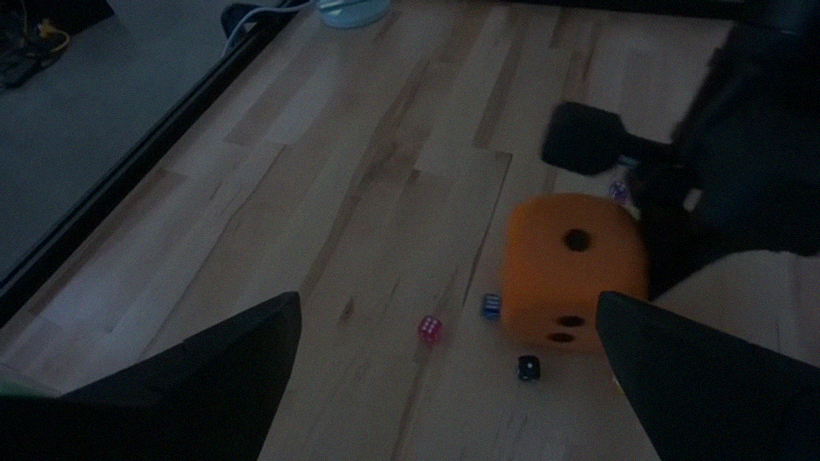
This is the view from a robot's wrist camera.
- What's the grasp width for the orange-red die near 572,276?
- Around 8 centimeters.
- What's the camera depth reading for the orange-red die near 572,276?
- Around 23 centimeters.
